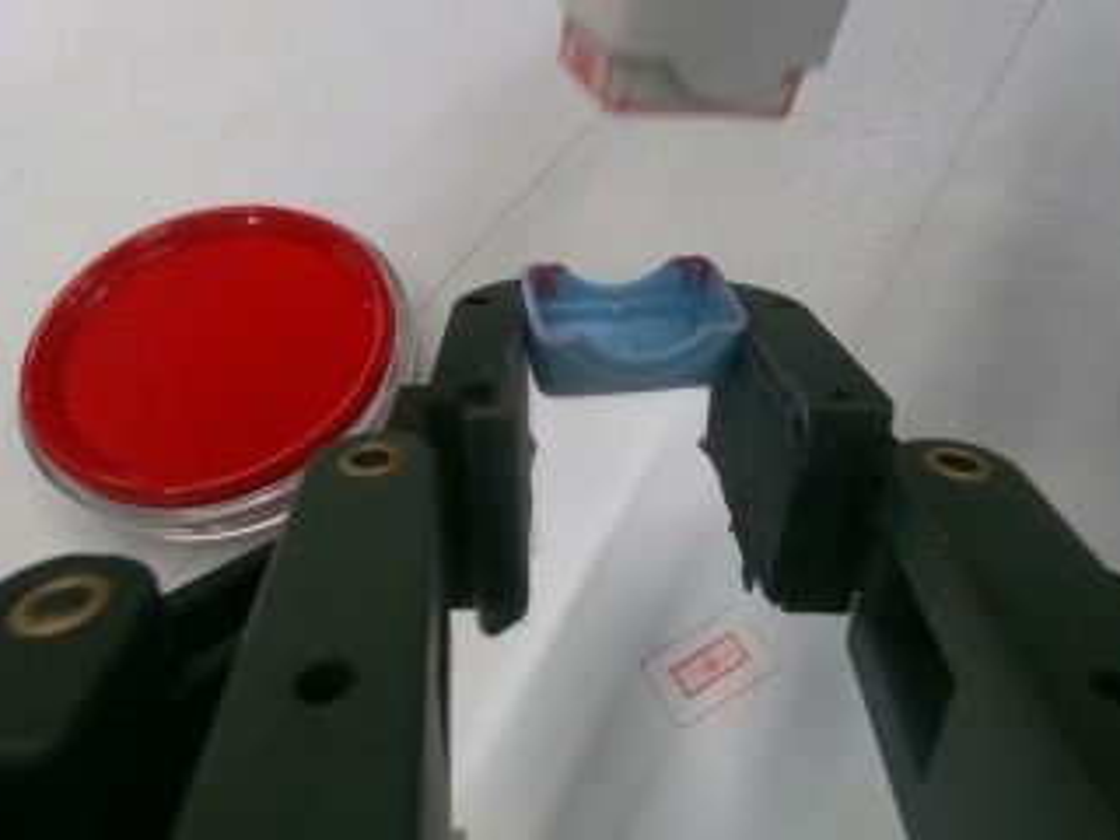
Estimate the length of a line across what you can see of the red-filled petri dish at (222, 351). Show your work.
True size ~ 7.8 cm
Edge pixels: (75, 498), (352, 231)
Apparent size = sqrt((352 - 75)**2 + (498 - 231)**2) = 385 px
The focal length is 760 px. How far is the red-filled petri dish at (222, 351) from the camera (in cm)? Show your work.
Distance = focal length * true size / apparent size = 760 * 7.8 / 385 = 15.4 cm
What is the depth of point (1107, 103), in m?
0.22
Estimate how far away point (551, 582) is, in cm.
14.4
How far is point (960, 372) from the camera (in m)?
0.17
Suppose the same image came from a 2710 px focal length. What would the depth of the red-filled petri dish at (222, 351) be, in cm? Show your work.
Distance = focal length * true size / apparent size = 2710 * 7.8 / 385 = 54.9 cm
